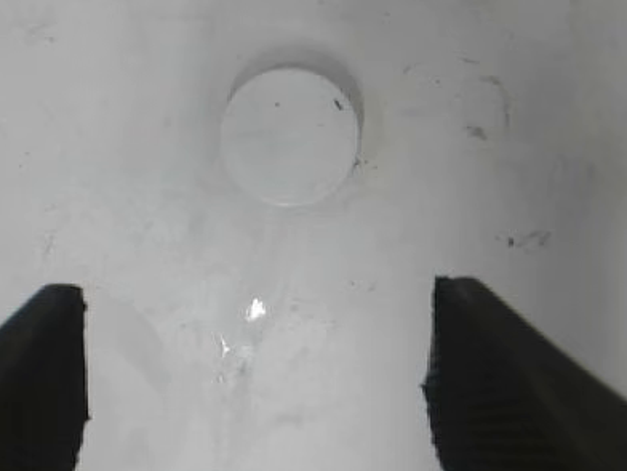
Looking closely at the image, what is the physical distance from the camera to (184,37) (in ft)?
0.693

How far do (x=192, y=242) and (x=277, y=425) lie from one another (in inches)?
2.31

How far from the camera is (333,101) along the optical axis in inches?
8.08

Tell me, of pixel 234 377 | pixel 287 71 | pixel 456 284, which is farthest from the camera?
pixel 234 377

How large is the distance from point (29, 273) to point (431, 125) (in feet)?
0.402

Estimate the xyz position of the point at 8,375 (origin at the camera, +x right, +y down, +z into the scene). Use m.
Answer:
(-0.035, 0.016, 0.089)

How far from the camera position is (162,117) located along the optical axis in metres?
0.216

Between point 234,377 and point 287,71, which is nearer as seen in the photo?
point 287,71

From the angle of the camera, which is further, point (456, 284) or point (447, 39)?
point (447, 39)

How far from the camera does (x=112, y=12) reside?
0.691ft

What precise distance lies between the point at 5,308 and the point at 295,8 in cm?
12.1

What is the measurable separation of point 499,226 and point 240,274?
0.073 meters

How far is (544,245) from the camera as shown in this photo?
0.219 m

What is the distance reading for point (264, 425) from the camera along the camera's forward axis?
0.765 feet

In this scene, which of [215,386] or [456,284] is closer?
[456,284]

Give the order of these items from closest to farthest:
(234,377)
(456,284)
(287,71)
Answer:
(456,284) → (287,71) → (234,377)

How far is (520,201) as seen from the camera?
0.217 metres

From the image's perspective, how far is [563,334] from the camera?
22.4cm

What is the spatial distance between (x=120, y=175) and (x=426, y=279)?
0.298 feet

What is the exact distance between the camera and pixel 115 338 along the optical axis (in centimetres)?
23.0

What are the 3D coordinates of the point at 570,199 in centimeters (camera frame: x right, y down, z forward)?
(6.9, -1.0, 21.6)

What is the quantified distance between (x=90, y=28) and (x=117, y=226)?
56 mm

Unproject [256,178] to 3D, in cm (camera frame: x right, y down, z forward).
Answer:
(-1.5, -1.5, 21.0)
